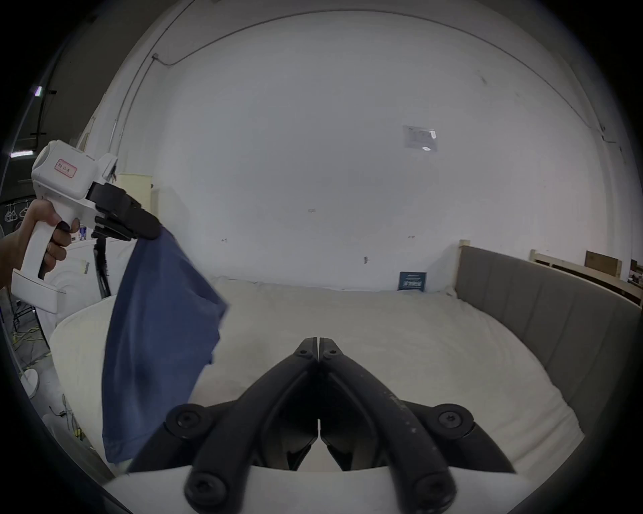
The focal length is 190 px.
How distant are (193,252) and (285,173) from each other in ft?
3.22

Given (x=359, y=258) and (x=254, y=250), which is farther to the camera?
(x=254, y=250)

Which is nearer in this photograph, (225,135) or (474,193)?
(474,193)

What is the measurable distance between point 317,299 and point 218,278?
71.9 cm

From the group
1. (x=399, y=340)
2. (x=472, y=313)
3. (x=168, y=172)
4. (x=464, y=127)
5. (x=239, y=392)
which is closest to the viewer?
(x=239, y=392)

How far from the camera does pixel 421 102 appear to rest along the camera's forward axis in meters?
0.87

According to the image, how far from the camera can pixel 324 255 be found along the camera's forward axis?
1155 millimetres

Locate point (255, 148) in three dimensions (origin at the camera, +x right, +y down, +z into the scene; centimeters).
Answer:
(-45.0, -73.7, 110.3)

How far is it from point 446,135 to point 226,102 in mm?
1658

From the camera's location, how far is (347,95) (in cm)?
94.5

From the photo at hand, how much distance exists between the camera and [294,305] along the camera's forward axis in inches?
33.78

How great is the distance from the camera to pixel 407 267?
42.85 inches

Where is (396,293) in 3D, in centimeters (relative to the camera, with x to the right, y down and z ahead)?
(42.6, 20.6, 102.7)

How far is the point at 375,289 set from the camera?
1139 mm

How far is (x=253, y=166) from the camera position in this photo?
1128mm

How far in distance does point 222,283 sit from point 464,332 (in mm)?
1280

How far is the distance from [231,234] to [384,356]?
1197 millimetres

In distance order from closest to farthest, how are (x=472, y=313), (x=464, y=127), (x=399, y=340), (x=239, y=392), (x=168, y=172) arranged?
(x=239, y=392) → (x=399, y=340) → (x=472, y=313) → (x=464, y=127) → (x=168, y=172)

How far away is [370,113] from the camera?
95.4 centimetres

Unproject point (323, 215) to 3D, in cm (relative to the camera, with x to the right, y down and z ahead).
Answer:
(0.7, -25.2, 111.6)

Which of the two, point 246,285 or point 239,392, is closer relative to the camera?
point 239,392

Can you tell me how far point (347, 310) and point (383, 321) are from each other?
17.3cm

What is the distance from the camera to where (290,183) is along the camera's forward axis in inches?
43.80
